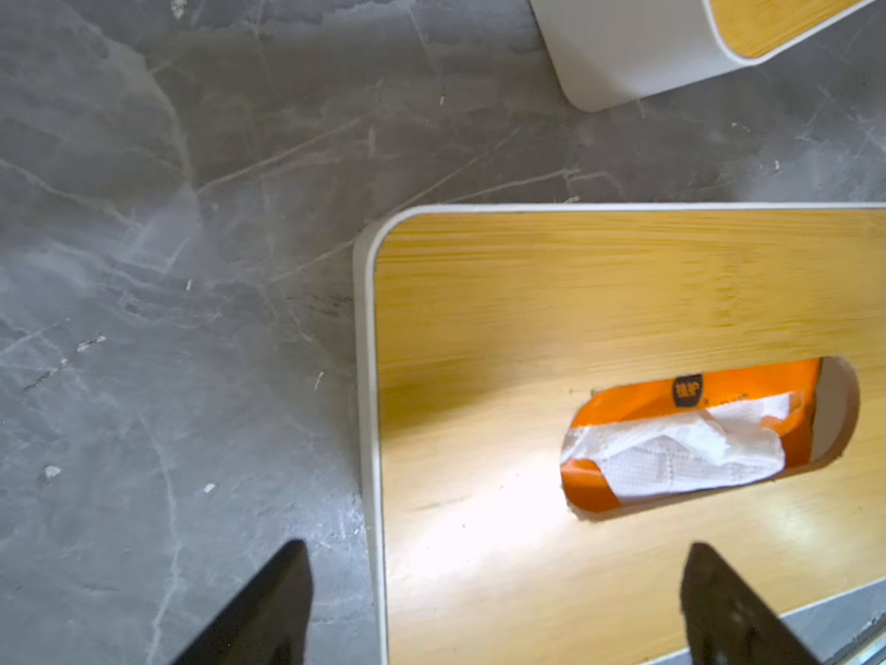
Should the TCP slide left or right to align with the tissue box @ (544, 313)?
right

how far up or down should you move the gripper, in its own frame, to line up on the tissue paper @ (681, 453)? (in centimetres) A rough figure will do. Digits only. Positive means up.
-2

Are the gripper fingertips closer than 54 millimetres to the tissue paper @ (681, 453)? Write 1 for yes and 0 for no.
0

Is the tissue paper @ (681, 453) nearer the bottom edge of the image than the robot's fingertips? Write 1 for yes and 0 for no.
0

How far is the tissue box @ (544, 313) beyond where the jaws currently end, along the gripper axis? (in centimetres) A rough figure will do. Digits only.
5

